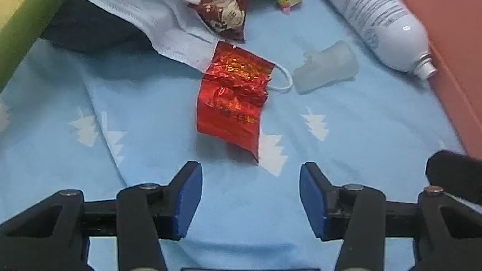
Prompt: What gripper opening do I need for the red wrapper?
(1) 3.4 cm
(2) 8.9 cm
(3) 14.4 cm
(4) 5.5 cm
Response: (4) 5.5 cm

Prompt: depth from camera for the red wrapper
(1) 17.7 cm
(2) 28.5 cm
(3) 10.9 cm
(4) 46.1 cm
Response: (2) 28.5 cm

